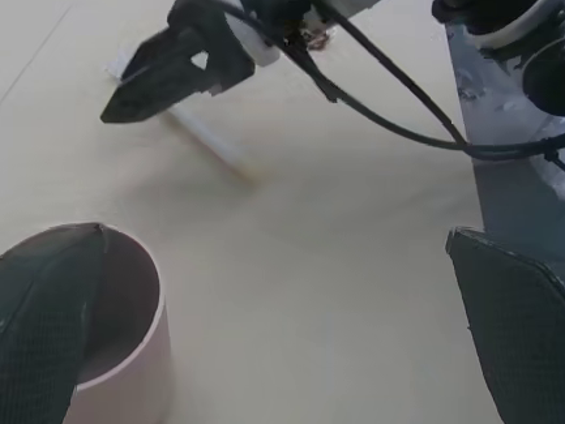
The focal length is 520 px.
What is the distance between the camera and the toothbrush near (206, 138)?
400 millimeters
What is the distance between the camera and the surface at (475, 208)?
378 millimeters
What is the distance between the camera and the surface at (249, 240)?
345 millimeters
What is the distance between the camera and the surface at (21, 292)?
66 millimeters
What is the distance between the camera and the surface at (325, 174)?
387 millimeters
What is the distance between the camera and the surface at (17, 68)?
452 millimeters
